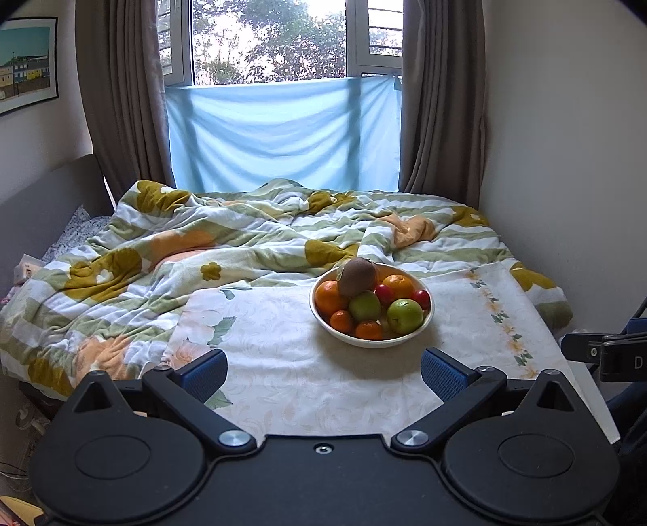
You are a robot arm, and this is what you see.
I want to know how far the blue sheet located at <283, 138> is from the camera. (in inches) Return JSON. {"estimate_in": 58.2}
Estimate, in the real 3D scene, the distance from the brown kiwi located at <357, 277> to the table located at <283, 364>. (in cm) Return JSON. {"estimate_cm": 16.0}
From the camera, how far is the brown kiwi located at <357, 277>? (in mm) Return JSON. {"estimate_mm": 427}
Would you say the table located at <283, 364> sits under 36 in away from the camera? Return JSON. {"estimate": true}
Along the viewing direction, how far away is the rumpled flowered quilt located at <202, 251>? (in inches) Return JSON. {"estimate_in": 36.3}
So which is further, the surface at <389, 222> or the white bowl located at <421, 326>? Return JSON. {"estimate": "surface at <389, 222>"}
